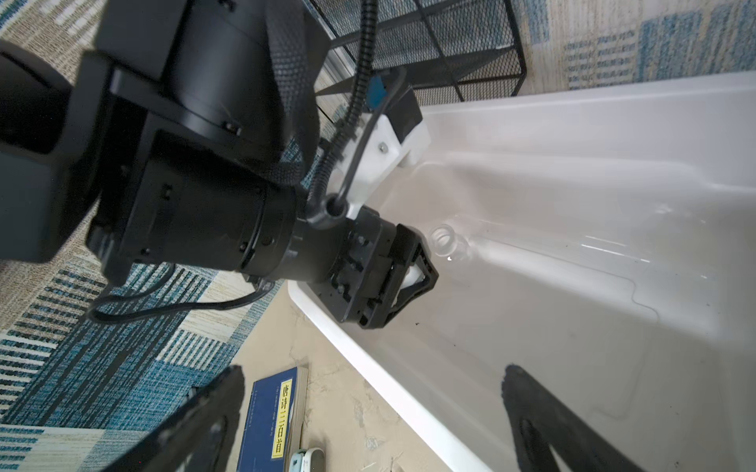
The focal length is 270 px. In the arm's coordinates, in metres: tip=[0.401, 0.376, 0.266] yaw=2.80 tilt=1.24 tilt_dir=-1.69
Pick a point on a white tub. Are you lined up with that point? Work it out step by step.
White tub: pixel (594, 190)
Where the gripper would land if it went straight down: (450, 415)
Error right in the image ~ 0.137 m
Error up in the image ~ 0.153 m
Image right, in the arm's axes = (cos(yaw), sin(yaw)) = (cos(2.80), sin(2.80)) = (-0.942, 0.335)
Image up, in the arm's axes = (-sin(yaw), cos(yaw)) = (-0.335, -0.942)
Move = error right * image right + error up * image up = 0.137 * (-0.942, 0.335) + 0.153 * (-0.335, -0.942) = (-0.180, -0.098) m
Target = tip + move = (0.401, 0.376) + (-0.180, -0.098) = (0.221, 0.278) m
Distance to move = sqrt((-0.180)**2 + (-0.098)**2) = 0.205 m
Lined up (within 0.02 m)? 0.205 >= 0.02, so no
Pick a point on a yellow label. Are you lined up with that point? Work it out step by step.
Yellow label: pixel (284, 397)
Where the gripper would land if it went straight down: (450, 415)
Error right in the image ~ -0.314 m
Error up in the image ~ 0.067 m
Image right, in the arm's axes = (cos(yaw), sin(yaw)) = (cos(2.80), sin(2.80)) = (-0.942, 0.335)
Image up, in the arm's axes = (-sin(yaw), cos(yaw)) = (-0.335, -0.942)
Move = error right * image right + error up * image up = -0.314 * (-0.942, 0.335) + 0.067 * (-0.335, -0.942) = (0.273, -0.168) m
Target = tip + move = (0.401, 0.376) + (0.273, -0.168) = (0.674, 0.208) m
Distance to move = sqrt(0.273**2 + (-0.168)**2) = 0.321 m
Lined up (within 0.02 m)? 0.321 >= 0.02, so no
